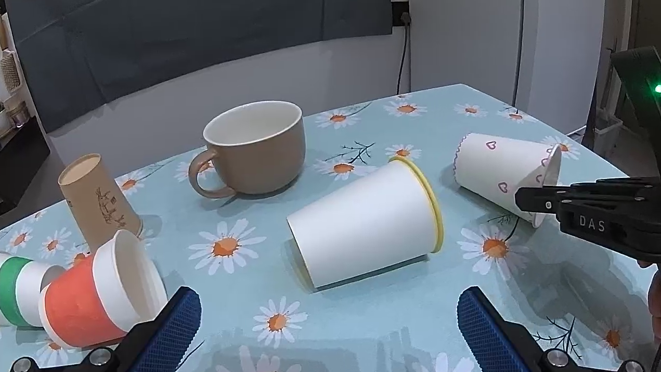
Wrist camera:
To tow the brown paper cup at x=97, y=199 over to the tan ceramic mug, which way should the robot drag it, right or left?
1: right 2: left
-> 1
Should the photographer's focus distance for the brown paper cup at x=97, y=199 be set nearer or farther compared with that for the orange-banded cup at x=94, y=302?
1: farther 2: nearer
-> 1
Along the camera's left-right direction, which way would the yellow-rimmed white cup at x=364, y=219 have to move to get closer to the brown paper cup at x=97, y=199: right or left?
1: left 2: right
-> 1
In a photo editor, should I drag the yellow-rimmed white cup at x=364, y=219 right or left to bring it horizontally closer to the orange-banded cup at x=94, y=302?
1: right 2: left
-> 2
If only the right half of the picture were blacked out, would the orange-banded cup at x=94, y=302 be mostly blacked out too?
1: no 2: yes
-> 1
